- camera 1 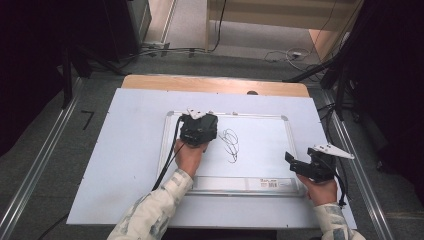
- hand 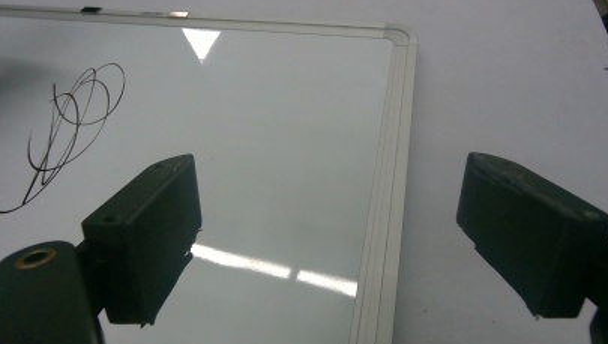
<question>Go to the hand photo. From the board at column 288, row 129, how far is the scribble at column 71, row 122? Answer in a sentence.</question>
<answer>The Euclidean distance from the board at column 288, row 129 to the scribble at column 71, row 122 measures 6.1 inches.</answer>
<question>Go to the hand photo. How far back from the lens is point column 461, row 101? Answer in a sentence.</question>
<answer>From the lens, point column 461, row 101 is about 8.4 inches away.</answer>
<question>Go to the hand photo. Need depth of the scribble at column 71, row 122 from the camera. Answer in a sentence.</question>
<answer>The scribble at column 71, row 122 appears at a camera distance of 8.9 inches.</answer>
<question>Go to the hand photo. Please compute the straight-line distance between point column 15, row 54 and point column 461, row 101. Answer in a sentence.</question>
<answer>The real-world distance between point column 15, row 54 and point column 461, row 101 is approximately 14.2 inches.</answer>
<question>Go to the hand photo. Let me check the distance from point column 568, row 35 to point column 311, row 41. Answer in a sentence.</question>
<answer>The distance of point column 568, row 35 from point column 311, row 41 is about 7.6 inches.</answer>
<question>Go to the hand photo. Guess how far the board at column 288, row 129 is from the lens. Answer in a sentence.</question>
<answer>The board at column 288, row 129 has a depth from the camera of 8.1 inches.</answer>
